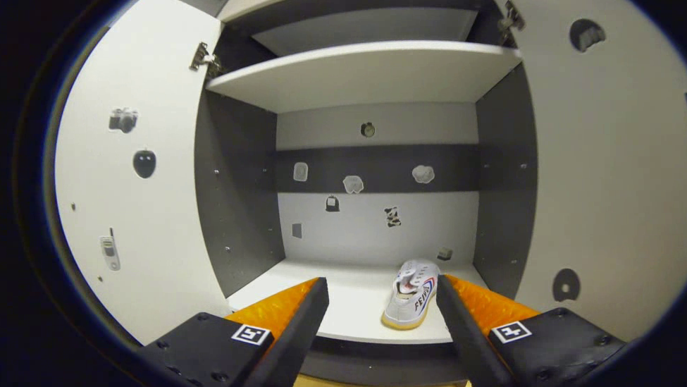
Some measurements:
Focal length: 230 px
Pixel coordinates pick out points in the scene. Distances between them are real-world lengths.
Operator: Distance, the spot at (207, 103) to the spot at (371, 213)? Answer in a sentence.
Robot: The spot at (207, 103) and the spot at (371, 213) sit about 43.7cm from each other.
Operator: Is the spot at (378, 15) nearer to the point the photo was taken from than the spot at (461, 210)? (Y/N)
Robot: Y.
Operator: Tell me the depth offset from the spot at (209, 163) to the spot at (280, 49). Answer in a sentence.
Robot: From the camera, the spot at (280, 49) is more distant than the spot at (209, 163) by 11.5cm.
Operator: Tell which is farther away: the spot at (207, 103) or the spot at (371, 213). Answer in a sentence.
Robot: For the spot at (207, 103) versus the spot at (371, 213), the deeper object is the spot at (371, 213).
